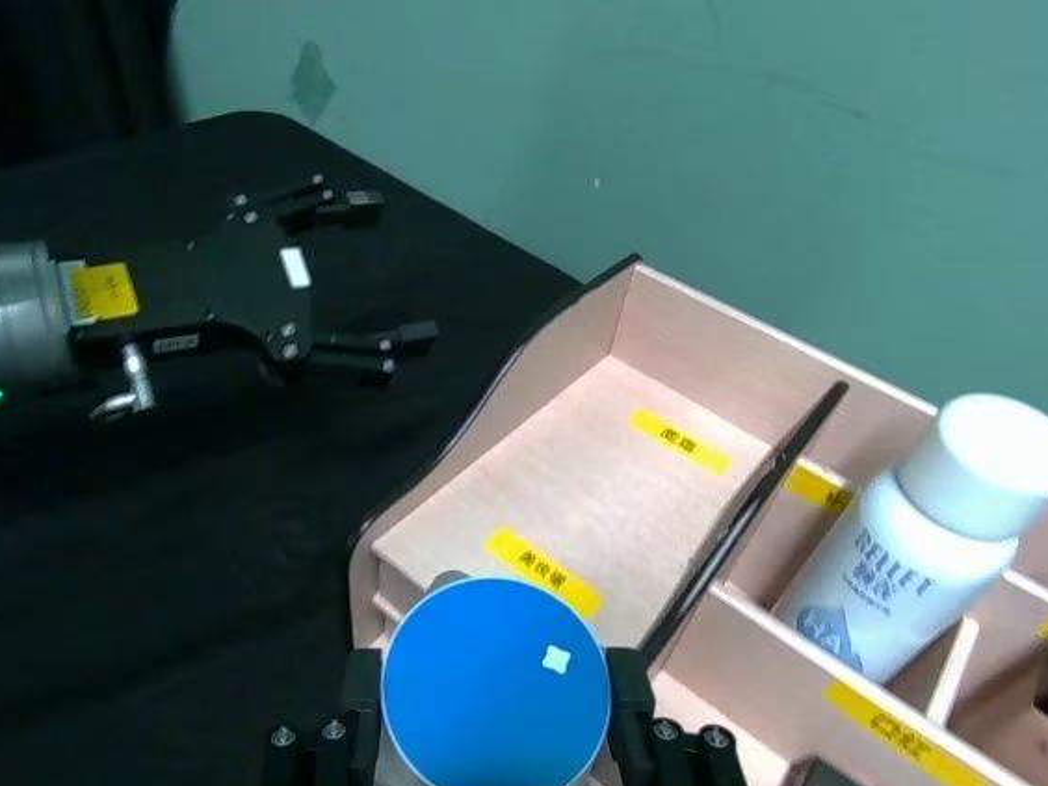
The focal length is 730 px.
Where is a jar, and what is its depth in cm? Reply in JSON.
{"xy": [498, 692], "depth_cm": 15.1}
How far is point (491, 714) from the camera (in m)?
0.150
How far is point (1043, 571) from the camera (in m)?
0.287
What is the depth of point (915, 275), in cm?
41.6
